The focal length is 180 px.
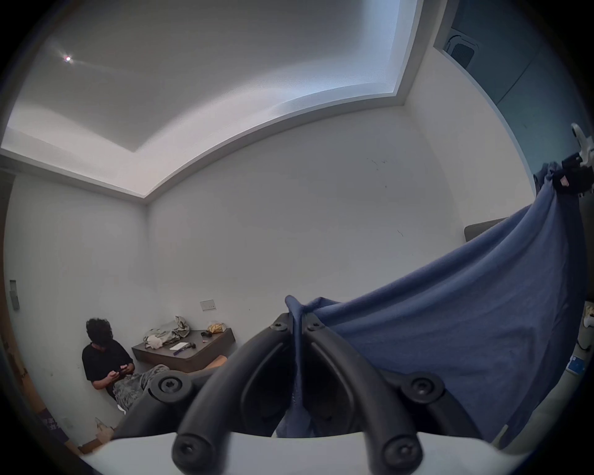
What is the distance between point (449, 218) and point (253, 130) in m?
1.901

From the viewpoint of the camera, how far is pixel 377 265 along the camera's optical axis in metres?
1.243

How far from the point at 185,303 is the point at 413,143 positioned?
9.000 feet

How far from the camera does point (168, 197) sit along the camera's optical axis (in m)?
1.650

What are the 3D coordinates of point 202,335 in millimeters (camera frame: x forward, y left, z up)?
(1259, 838, -866)

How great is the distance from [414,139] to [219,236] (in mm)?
2019

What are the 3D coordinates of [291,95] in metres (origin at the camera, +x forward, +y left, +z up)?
(1.357, 0.059, 1.411)

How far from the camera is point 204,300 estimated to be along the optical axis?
1.475m

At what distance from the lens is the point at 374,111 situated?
131.6 cm

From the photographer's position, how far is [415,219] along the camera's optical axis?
1.210 metres

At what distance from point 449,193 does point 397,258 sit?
810mm

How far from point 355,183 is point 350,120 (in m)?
0.666

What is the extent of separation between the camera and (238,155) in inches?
59.61

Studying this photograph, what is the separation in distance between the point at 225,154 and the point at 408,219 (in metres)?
1.754

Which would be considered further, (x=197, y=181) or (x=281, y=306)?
(x=197, y=181)

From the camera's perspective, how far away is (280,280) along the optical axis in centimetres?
136.3

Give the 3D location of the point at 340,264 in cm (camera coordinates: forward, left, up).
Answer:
(129.3, -32.4, -19.9)

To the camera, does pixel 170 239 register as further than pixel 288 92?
Yes

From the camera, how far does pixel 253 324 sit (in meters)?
1.378

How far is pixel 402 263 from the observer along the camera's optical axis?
1208mm

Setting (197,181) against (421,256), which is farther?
(197,181)
